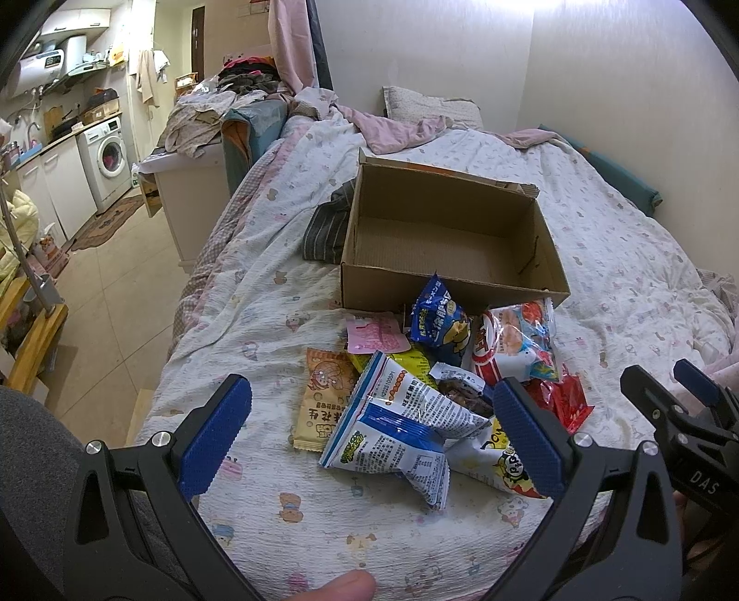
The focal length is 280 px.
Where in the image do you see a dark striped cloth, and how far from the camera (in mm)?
(326, 227), 428 mm

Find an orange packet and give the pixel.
(321, 398)

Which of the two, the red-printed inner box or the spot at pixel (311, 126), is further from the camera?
not in frame

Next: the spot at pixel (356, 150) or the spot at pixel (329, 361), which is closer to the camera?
the spot at pixel (329, 361)

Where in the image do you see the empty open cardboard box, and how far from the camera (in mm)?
(444, 241), 447 mm

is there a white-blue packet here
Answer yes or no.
yes

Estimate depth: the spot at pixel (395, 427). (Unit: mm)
approximately 193 mm

